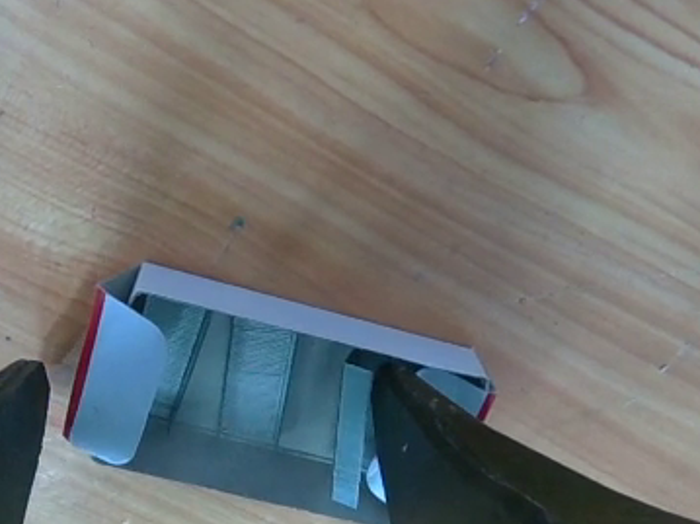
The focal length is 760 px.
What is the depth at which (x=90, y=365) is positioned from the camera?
13.0 centimetres

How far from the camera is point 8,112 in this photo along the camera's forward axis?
0.123 metres

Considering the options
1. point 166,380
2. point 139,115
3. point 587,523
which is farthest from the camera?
point 166,380

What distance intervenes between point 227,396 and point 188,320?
2.1 centimetres

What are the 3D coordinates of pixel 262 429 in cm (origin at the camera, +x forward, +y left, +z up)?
(15.9, 1.9, -3.5)

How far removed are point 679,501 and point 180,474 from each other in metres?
0.113

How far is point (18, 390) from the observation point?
0.124 m

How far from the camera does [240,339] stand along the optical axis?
0.149m

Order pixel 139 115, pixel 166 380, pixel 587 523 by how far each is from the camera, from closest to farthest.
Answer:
1. pixel 587 523
2. pixel 139 115
3. pixel 166 380

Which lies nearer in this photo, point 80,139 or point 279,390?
point 80,139

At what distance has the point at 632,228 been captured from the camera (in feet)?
0.479

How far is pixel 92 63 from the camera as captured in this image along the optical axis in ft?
0.397

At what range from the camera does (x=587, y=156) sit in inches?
5.45

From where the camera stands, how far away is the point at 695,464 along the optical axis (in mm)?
176

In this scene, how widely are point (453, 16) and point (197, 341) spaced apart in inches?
2.95

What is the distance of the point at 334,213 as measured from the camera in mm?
139

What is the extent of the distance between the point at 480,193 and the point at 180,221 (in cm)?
5.4

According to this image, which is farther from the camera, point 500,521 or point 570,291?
point 570,291

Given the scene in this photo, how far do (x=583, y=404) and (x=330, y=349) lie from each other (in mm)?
56

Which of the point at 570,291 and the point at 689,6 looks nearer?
the point at 689,6

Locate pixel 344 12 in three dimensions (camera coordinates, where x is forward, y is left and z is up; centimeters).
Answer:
(12.2, 0.1, 4.0)

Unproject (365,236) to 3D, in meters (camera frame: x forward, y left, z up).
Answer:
(0.141, -0.002, 0.005)
